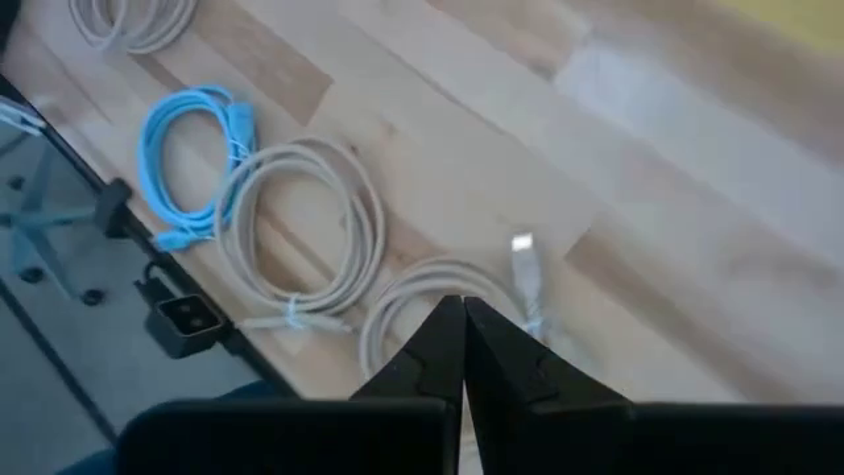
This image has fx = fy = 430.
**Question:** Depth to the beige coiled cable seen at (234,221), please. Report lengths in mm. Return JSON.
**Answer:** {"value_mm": 367}

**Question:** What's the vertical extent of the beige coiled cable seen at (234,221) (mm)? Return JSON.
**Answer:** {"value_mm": 21}

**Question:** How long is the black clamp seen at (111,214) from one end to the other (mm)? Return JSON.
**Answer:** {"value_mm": 62}

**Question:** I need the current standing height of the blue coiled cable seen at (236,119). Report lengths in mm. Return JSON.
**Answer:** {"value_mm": 21}

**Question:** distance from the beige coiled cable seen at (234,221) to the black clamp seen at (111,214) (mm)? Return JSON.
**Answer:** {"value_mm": 174}

